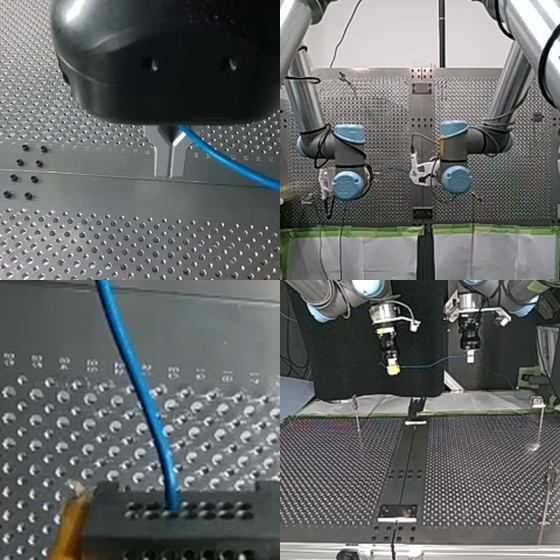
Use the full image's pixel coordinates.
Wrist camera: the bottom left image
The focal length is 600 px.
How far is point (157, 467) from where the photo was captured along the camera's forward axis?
0.462 m

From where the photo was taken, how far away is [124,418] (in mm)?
451

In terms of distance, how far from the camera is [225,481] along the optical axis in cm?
46.2

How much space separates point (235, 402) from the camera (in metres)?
0.443

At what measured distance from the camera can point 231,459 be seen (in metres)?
0.456

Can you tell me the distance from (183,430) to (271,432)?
67 millimetres

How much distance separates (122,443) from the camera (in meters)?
0.458

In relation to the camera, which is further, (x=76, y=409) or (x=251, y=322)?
(x=76, y=409)

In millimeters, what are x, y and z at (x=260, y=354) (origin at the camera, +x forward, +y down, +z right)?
(432, -48, 88)

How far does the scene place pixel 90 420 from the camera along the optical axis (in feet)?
1.497

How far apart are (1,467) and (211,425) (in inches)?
6.50

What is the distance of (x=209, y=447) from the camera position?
0.456 metres

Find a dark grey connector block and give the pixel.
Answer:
(189, 527)

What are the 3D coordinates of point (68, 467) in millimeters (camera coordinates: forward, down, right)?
(465, 37, -55)

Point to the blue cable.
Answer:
[122, 350]

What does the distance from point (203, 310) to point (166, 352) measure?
4.0cm

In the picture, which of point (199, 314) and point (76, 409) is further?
point (76, 409)

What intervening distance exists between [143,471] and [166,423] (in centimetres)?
4.2
